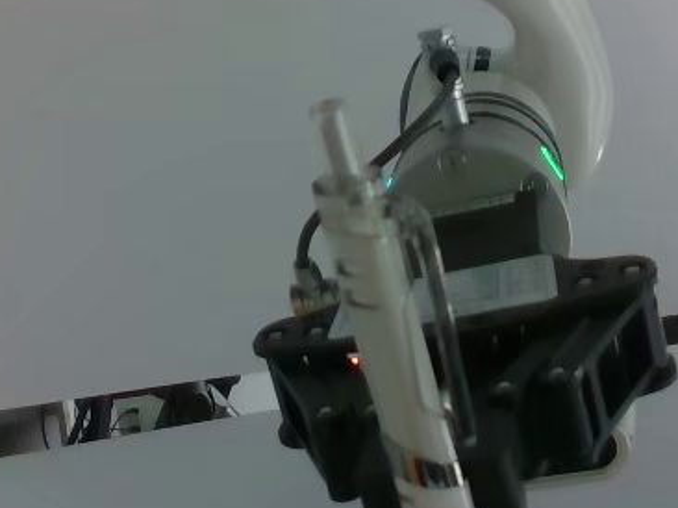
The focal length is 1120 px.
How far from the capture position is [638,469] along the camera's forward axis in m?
0.828

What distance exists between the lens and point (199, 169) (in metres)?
0.840

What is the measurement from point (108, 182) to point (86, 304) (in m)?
0.103

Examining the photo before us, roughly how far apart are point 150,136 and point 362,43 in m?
0.170

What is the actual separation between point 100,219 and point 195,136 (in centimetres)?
9.6

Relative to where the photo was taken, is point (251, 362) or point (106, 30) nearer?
point (106, 30)

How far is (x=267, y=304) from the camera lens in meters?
0.900

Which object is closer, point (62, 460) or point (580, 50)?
point (580, 50)

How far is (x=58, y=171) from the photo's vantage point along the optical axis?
821 millimetres

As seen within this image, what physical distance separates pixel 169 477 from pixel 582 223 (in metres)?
0.391

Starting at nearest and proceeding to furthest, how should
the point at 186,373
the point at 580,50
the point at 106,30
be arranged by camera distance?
the point at 580,50
the point at 106,30
the point at 186,373

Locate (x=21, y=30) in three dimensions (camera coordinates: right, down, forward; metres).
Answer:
(-0.219, -0.154, 0.775)

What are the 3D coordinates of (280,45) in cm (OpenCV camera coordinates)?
(-4.3, -15.2, 81.3)

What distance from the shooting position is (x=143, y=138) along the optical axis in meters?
0.823

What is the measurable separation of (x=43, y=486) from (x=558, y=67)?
1.814ft

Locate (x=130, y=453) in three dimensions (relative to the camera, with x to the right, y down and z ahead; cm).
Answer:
(-16.2, 15.5, 88.5)

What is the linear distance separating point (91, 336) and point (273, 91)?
24.1 centimetres

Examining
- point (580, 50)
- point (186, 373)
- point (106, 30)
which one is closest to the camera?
point (580, 50)

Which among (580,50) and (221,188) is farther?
(221,188)

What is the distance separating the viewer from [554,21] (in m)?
0.464

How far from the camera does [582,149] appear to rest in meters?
0.496

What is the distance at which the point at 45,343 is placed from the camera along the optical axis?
88.0 cm

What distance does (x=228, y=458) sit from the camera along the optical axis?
870 mm
